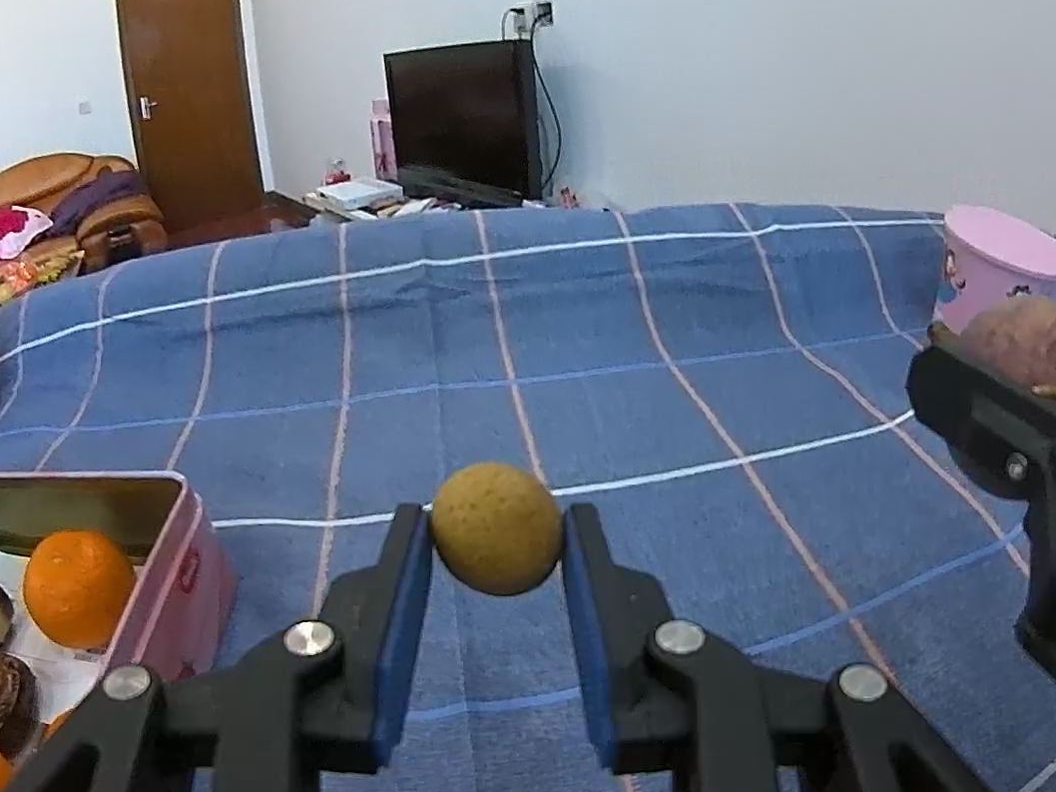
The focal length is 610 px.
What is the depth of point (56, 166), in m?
2.851
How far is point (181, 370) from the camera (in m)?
0.338
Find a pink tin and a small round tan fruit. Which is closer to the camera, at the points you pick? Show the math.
Pink tin: at (997, 256), depth ≈ 26.0 cm
Small round tan fruit: at (498, 521), depth ≈ 10.9 cm
Comparison: 10.9 < 26.0
Closer: small round tan fruit
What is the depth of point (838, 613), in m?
0.171
